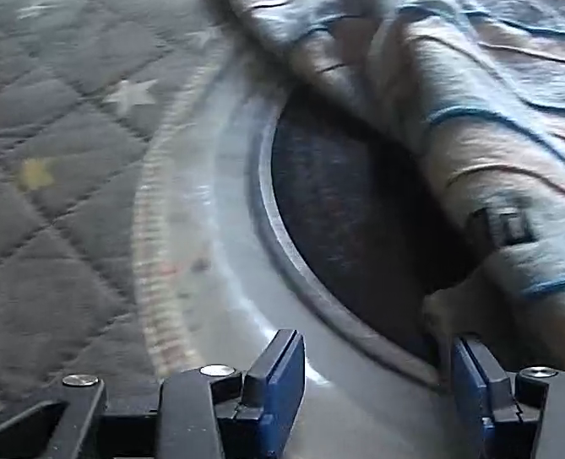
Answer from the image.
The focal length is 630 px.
Q: Looking at this photo, what's the depth of pixel (x=61, y=121)? Roughly is fine.
A: Approximately 267 mm
Q: camera distance: pixel (x=120, y=44) less than pixel (x=268, y=274)?
A: No
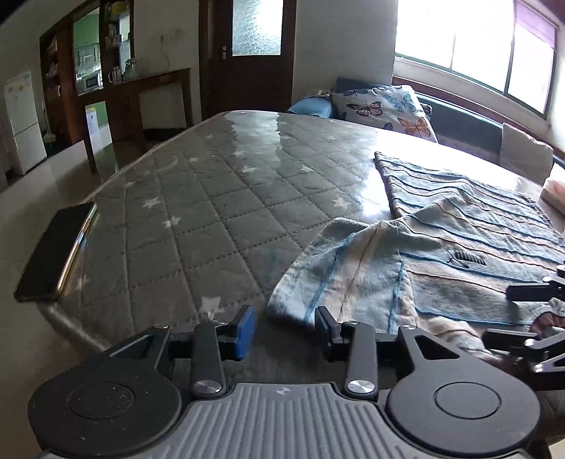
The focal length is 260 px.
Q: Looking at this photo, what's the depth of pixel (x=356, y=42)? Roughly is fine.
A: Approximately 1466 mm
Q: camera distance: pixel (x=288, y=358) less than pixel (x=412, y=68)?
A: Yes
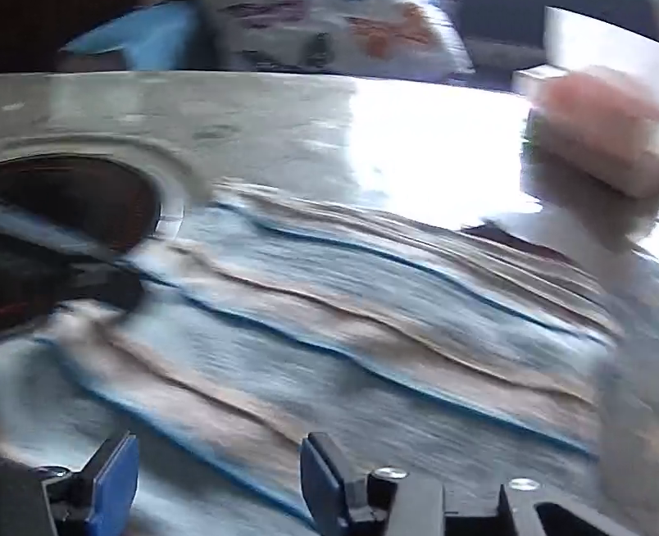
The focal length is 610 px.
Q: Looking at this photo, what's the depth of pixel (x=353, y=434)? Roughly is fine.
A: Approximately 201 mm
Q: camera distance: pixel (x=86, y=449) less than pixel (x=651, y=185)?
A: Yes
